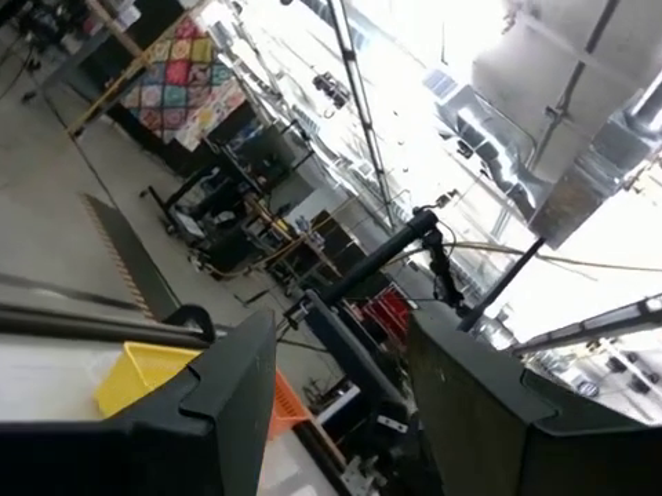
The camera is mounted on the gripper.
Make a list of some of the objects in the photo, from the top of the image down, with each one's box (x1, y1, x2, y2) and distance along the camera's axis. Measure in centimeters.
1. colorful patchwork quilt: [121, 18, 244, 149], 474.1 cm
2. metal air duct: [437, 87, 552, 219], 372.8 cm
3. yellow plastic bin: [95, 342, 200, 417], 43.3 cm

